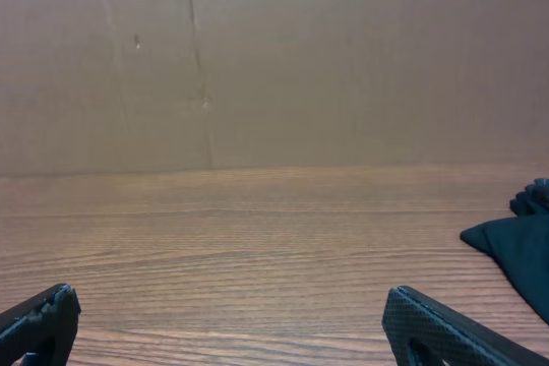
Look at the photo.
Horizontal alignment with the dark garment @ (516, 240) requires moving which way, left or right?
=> right
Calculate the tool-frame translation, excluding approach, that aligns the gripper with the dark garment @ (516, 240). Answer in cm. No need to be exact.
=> It's 31 cm right and 13 cm down in the gripper's frame.
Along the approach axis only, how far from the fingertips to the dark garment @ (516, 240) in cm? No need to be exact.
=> It's 23 cm.
